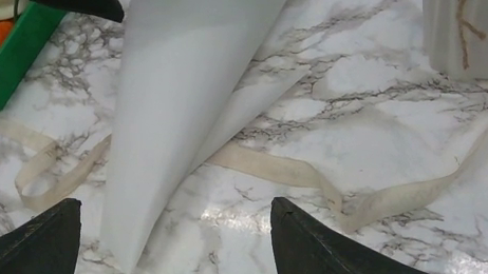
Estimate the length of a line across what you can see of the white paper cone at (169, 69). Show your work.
Physical span ≈ 12.6 cm
Endpoints: (125, 43), (226, 102)
Span in pixels = √((226 − 125)² + (102 − 43)²) = 117 px
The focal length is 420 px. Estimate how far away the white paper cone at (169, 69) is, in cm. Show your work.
Distance from the camera = focal length × physical span / span in pixels = 420 × 12.6 / 117 = 45.2 cm
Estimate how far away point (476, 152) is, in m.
0.34
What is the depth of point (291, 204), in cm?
13.1
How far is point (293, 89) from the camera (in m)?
0.43
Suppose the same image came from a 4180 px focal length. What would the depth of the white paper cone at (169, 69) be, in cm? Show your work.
Distance from the camera = focal length × physical span / span in pixels = 4180 × 12.6 / 117 = 450.2 cm
